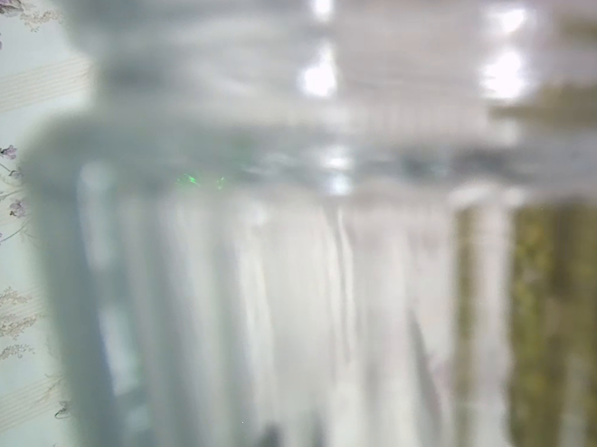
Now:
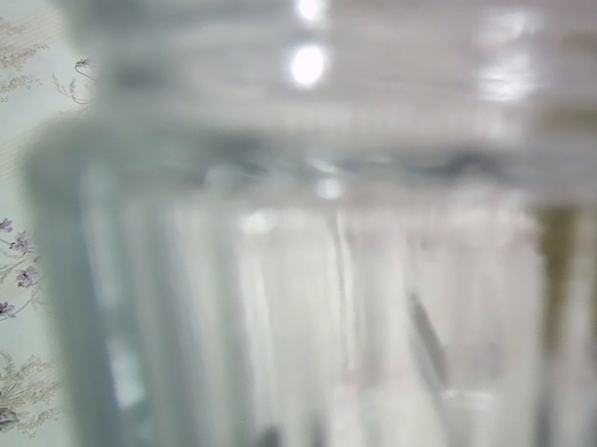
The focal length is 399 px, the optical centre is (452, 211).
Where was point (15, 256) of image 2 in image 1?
[13, 184]
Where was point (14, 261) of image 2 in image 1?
[10, 189]
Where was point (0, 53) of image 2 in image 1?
out of view
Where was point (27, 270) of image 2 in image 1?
[21, 200]
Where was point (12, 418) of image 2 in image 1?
out of view
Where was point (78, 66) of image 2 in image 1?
hidden
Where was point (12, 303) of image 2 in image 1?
out of view
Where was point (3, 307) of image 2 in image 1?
out of view
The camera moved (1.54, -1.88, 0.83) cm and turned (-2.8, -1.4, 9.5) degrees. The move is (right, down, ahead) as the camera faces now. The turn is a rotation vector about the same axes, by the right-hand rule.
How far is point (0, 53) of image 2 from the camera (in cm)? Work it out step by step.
In image 1: out of view, so can't triangulate
Depth ≈ 48.8 cm
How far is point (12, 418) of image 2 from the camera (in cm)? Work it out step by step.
In image 1: out of view, so can't triangulate
Depth ≈ 48.8 cm
